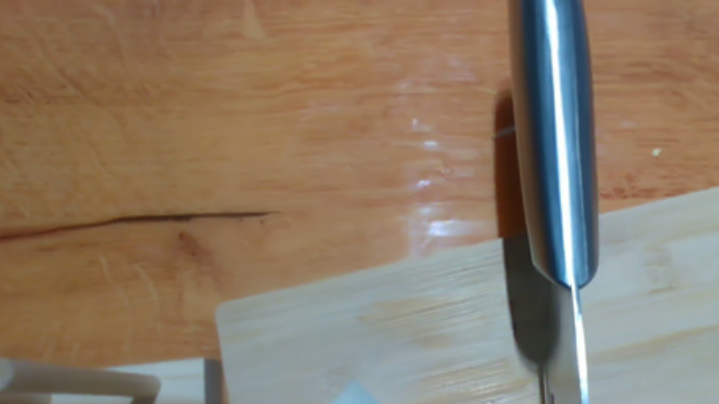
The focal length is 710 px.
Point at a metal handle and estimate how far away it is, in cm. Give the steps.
Pixel: (551, 64)
Edge pixels: (519, 144), (593, 140)
Apparent span = √((593 - 519)² + (144 - 140)²) = 74 px
Real span ≈ 1.9 cm
Distance from the camera = focal length × real span / apparent span = 710 × 1.9 / 74 = 18.2 cm
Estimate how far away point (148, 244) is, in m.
0.307
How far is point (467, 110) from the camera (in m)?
0.316
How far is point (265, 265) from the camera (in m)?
0.304
